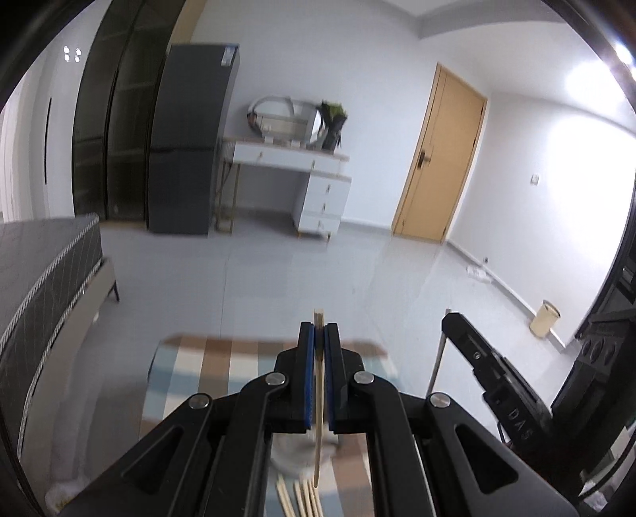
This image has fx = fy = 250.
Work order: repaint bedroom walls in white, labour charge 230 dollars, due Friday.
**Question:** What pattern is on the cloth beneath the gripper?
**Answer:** It has a checked pattern of brown, pale blue and cream.

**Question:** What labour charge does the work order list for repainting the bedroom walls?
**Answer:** The labour charge listed is 230 dollars.

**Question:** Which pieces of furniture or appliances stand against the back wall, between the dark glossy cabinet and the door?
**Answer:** A dark fridge and a white dressing table

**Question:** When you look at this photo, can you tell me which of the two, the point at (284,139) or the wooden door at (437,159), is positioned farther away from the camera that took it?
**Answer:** The wooden door at (437,159)

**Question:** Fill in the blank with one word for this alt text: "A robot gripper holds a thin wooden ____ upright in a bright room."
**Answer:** Stick

